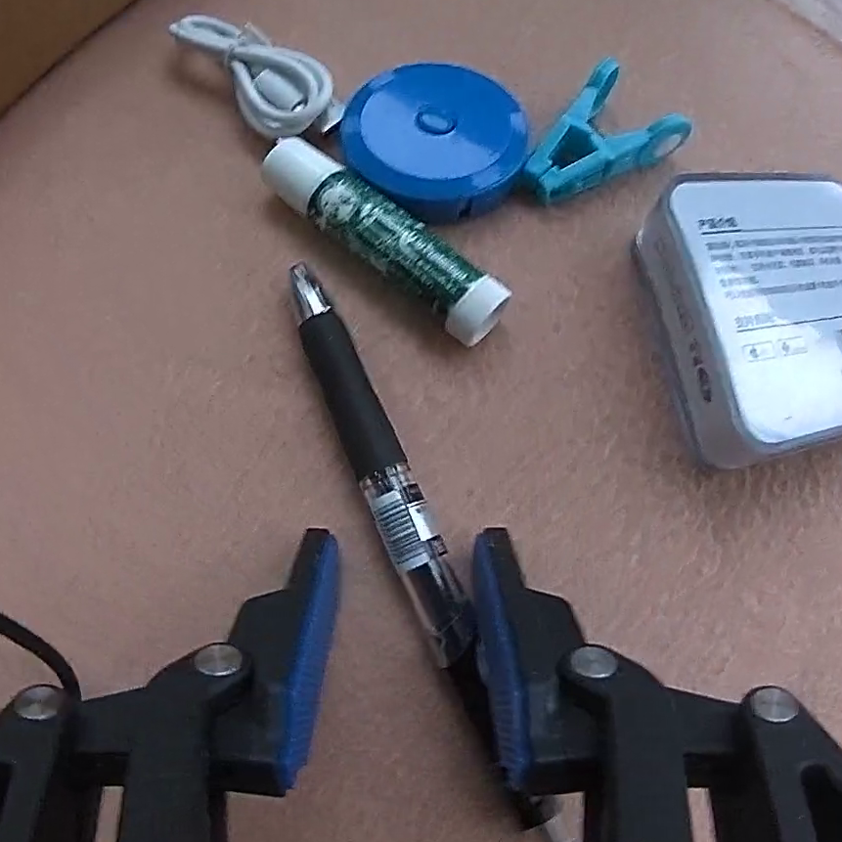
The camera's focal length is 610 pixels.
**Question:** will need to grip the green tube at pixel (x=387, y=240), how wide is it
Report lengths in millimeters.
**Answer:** 15 mm

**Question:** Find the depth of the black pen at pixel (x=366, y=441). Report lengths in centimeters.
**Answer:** 13 cm

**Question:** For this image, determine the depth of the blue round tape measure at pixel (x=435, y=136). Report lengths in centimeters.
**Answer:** 14 cm

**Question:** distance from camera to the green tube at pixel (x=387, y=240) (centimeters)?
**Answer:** 13 cm

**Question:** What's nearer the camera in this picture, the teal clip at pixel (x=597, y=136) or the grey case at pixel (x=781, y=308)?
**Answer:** the grey case

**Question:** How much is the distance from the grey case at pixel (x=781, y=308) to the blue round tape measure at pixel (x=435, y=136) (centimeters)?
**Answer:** 9 cm

